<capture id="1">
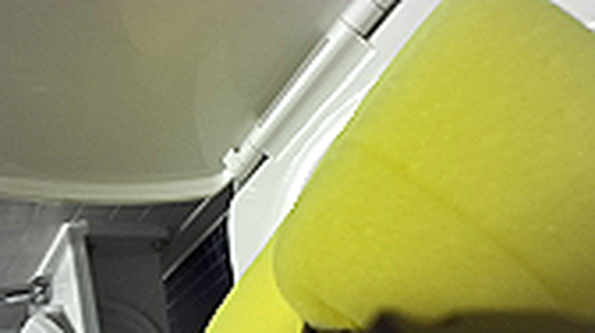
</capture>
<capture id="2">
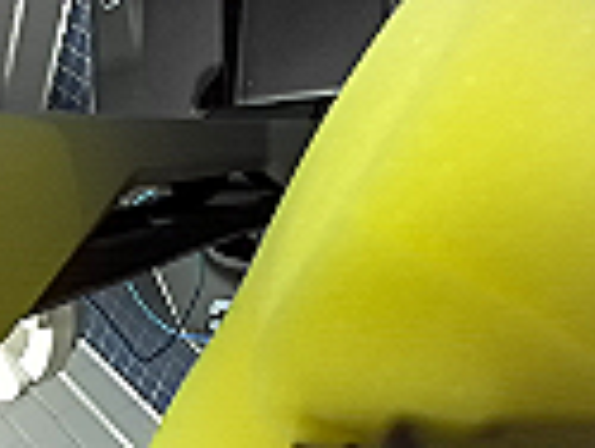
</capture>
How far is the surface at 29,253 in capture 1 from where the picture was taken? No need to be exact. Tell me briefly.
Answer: The depth is 0.77 m.
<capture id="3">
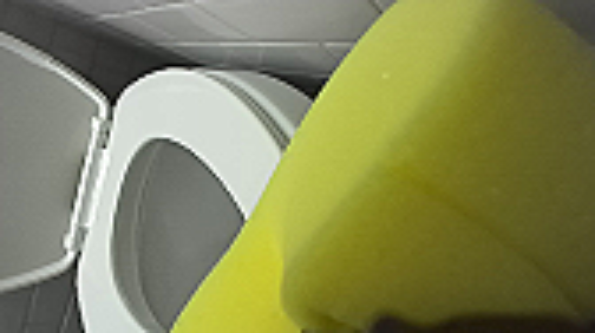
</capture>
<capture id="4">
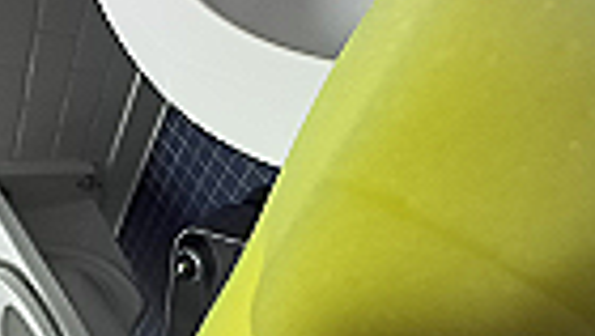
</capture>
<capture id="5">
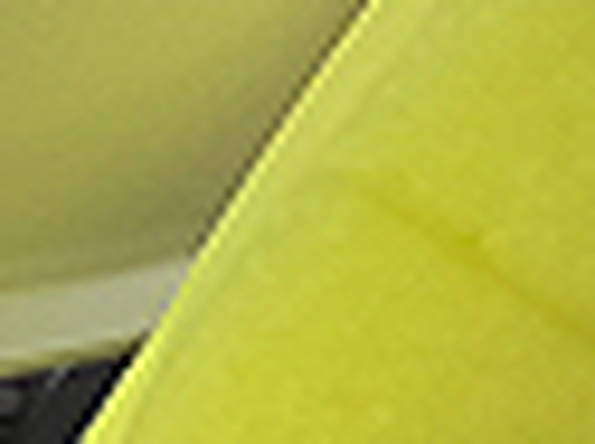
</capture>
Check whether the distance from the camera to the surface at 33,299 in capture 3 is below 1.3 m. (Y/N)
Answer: Y.
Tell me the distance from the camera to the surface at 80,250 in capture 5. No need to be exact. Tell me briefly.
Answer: It's roughly 0.19 m from the lens.
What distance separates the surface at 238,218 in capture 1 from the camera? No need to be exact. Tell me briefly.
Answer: Somewhere near 0.30 m.
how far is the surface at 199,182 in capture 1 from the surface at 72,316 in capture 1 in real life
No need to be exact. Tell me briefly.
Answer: Just about 0.59 m.
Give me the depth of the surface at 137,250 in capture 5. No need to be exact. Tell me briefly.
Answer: I'd say 0.20 m.
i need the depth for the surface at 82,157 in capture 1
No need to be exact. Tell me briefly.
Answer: About 0.28 m from the camera.
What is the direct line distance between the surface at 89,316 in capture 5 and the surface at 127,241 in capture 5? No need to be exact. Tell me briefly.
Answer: Roughly 0.02 m.
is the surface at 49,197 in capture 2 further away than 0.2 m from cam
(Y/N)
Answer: N.
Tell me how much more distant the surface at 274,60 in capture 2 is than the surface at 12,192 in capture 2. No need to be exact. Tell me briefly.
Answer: 0.37 m, approximately.
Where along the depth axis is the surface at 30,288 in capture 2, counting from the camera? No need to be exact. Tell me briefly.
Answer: Around 0.14 m.
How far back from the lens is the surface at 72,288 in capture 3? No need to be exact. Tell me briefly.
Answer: Roughly 0.78 m.
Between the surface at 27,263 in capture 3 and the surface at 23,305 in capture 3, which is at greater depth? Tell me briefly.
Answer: The surface at 23,305 in capture 3 sits farther back.
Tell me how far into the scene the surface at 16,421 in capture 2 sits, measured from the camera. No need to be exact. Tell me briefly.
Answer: Close to 0.90 m.
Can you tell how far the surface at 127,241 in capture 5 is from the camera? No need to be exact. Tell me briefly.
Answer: It's 0.20 m away.
